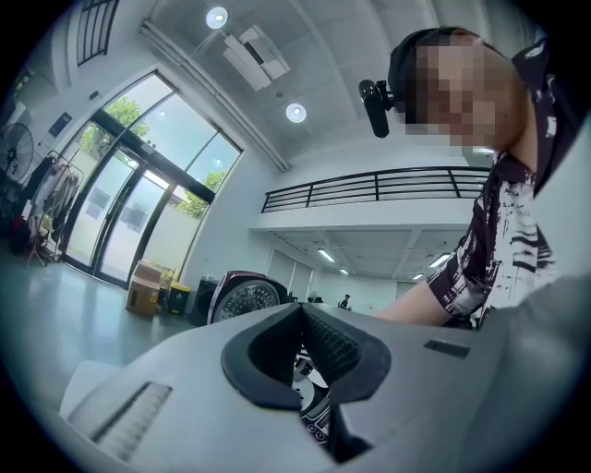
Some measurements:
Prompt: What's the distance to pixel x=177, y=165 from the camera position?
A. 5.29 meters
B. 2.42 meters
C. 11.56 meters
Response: B.

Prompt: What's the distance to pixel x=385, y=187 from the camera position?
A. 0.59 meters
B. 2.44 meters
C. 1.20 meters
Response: B.

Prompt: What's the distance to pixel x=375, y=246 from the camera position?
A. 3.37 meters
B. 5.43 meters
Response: A.

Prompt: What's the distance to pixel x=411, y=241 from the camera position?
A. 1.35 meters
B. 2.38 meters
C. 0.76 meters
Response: B.

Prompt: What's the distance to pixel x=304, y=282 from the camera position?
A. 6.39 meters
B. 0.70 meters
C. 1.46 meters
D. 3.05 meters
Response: A.

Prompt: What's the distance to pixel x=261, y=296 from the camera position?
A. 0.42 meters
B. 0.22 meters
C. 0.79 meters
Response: A.

